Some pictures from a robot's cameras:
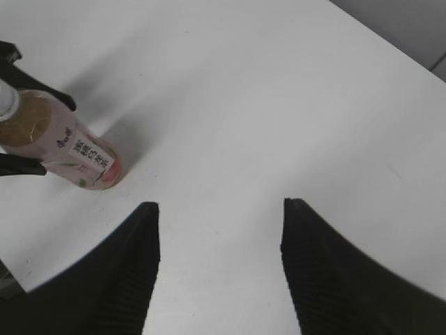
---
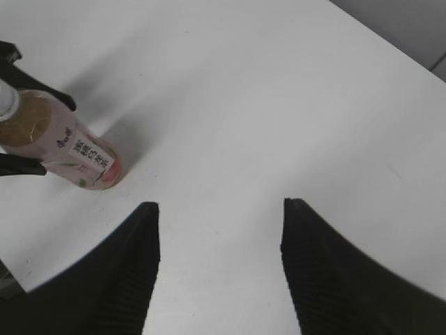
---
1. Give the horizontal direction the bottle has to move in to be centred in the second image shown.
right
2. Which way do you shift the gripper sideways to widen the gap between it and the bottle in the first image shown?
right
